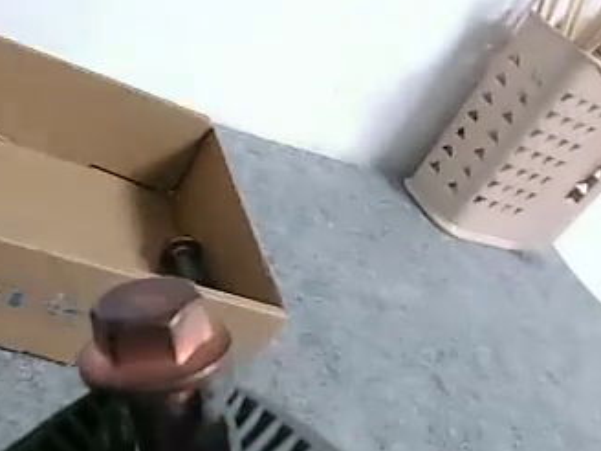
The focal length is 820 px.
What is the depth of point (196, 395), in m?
0.11
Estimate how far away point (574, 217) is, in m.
0.67
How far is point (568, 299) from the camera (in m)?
0.66
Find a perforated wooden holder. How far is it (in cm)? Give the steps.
Pixel: (543, 134)
Opposite edges: (475, 240), (600, 63)
Size in pixels = sqrt((600 - 475)^2 + (240 - 63)^2) = 217 px
Real size: about 15.6 cm
Depth = focal length * real size / size in pixels = 820 * 15.6 / 217 = 58.9 cm
